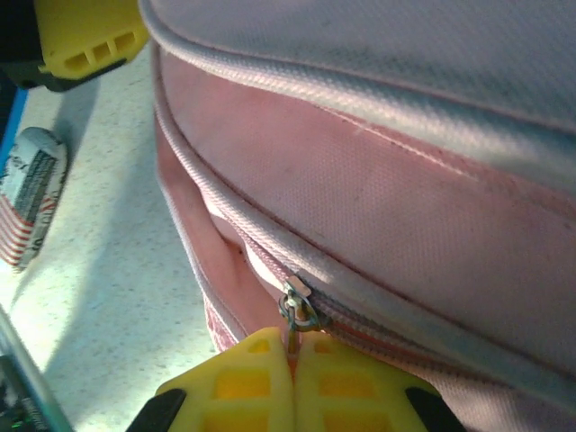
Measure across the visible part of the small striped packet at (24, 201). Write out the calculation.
Actual size ~ 14.2 cm
Endpoints: (3, 260), (51, 131)
Apparent size = sqrt((51 - 3)**2 + (260 - 131)**2) = 138 px
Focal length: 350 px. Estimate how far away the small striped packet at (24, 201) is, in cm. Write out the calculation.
Distance from the camera = focal length * actual size / apparent size = 350 * 14.2 / 138 = 36.0 cm
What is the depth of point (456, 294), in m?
0.069
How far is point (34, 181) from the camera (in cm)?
34.0
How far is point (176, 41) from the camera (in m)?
0.091
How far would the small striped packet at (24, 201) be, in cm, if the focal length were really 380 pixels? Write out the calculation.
Distance from the camera = focal length * actual size / apparent size = 380 * 14.2 / 138 = 39.1 cm
